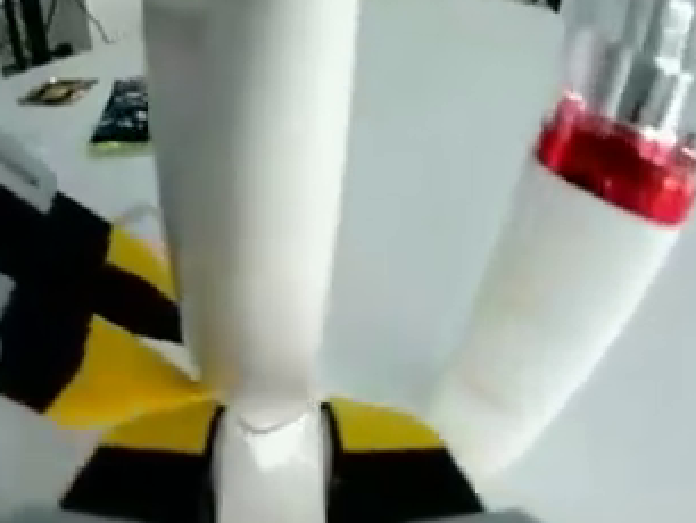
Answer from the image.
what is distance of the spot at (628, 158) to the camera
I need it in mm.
about 78 mm

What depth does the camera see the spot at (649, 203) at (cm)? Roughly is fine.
about 8 cm

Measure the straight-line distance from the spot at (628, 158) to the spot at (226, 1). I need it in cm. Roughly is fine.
about 8 cm

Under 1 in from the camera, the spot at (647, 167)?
no

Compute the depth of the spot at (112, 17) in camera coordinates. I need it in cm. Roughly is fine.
about 160 cm

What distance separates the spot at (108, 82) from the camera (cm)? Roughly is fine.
about 39 cm

